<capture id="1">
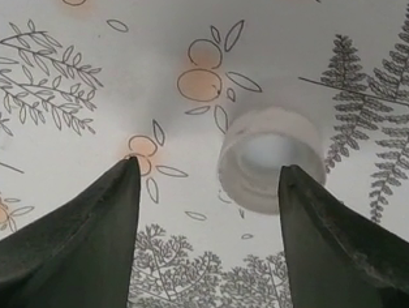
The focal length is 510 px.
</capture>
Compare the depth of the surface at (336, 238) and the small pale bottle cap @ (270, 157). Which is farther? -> small pale bottle cap @ (270, 157)
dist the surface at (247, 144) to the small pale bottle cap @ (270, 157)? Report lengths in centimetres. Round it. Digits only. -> 1
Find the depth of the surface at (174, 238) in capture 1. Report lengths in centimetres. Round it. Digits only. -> 19
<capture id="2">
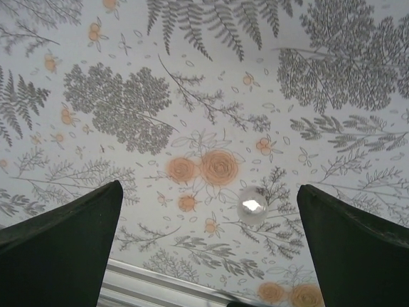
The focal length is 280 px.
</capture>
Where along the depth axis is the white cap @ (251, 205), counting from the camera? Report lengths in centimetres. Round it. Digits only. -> 30
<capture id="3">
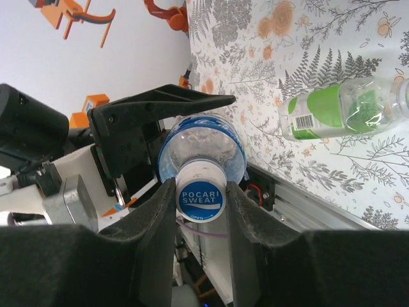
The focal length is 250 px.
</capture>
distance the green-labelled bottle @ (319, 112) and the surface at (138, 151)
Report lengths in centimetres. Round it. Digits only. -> 19
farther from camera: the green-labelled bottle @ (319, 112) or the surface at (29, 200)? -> green-labelled bottle @ (319, 112)
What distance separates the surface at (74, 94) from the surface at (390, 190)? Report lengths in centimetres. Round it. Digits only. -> 69
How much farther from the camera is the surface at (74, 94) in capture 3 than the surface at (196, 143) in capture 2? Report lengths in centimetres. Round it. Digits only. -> 35
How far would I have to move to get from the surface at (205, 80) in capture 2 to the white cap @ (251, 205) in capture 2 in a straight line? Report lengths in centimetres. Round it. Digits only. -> 14
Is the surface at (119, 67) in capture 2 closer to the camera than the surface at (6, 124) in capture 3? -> No
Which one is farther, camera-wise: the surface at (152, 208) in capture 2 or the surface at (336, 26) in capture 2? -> surface at (152, 208) in capture 2
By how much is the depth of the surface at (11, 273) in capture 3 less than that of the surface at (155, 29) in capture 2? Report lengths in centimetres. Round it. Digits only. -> 24
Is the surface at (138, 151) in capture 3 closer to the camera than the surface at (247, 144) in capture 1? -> No
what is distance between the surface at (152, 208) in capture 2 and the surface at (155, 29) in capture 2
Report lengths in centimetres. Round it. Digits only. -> 19
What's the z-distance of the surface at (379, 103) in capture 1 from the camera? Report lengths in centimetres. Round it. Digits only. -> 14
